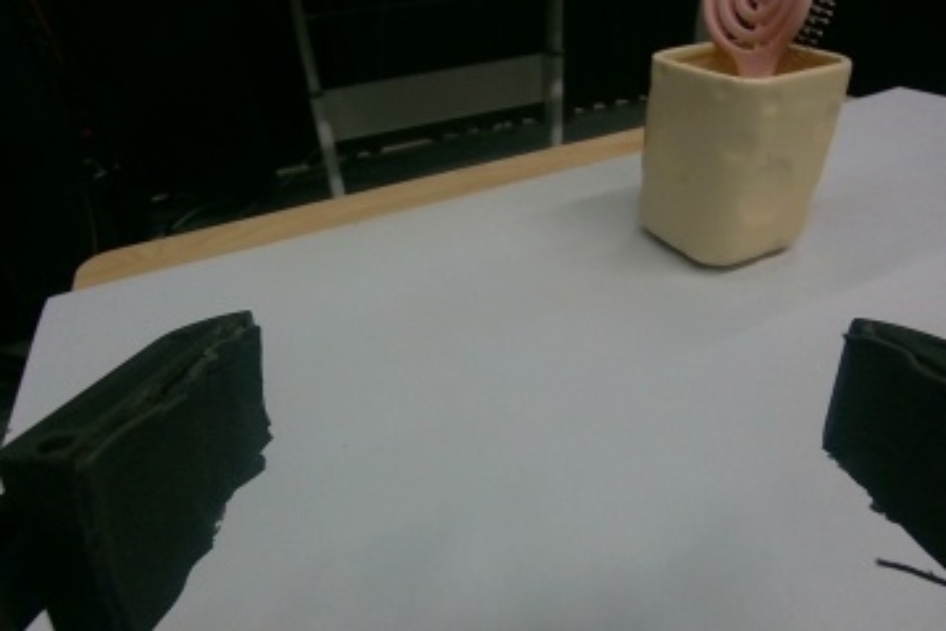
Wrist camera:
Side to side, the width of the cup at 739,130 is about 3.8 inches.
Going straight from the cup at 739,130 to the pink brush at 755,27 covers 3.0 inches.
